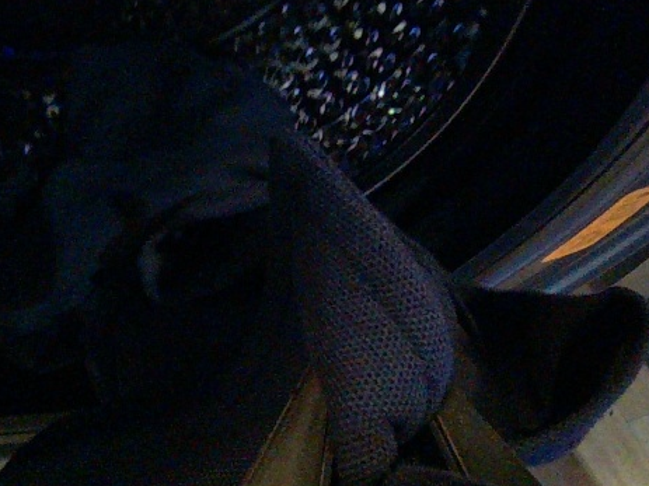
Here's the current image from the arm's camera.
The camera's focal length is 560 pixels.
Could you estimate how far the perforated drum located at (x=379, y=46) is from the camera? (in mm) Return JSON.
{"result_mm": 523}
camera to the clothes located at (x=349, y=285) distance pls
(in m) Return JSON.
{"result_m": 0.079}
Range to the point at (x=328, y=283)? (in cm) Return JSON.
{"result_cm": 7.9}
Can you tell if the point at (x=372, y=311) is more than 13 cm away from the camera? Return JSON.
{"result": false}
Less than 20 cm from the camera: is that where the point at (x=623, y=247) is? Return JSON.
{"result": false}
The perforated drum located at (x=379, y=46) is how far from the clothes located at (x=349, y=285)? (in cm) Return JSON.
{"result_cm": 48.4}
